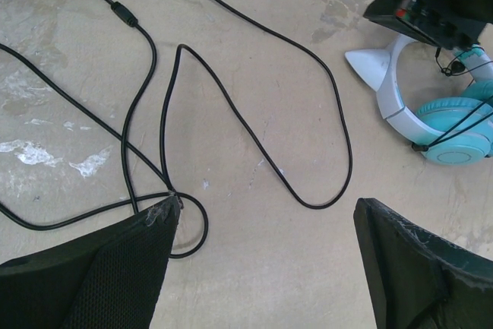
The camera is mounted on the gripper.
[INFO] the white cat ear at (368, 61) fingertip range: 25 centimeters
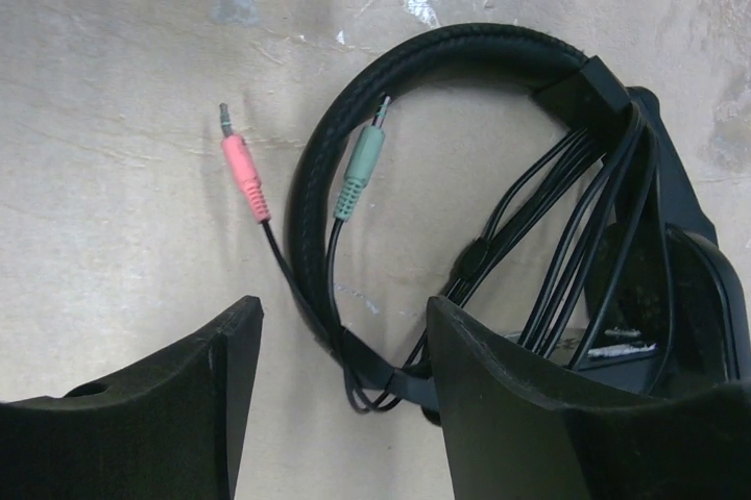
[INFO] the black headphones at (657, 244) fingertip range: 13 centimeters
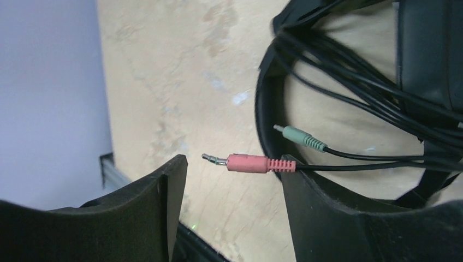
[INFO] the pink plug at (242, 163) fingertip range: 2 centimeters
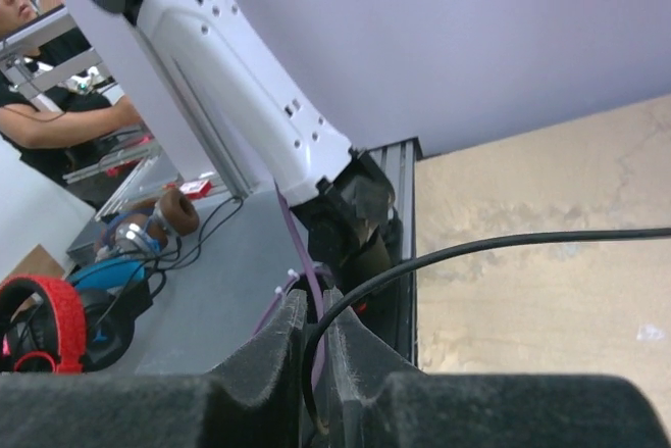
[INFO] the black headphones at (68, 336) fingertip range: 43 centimeters
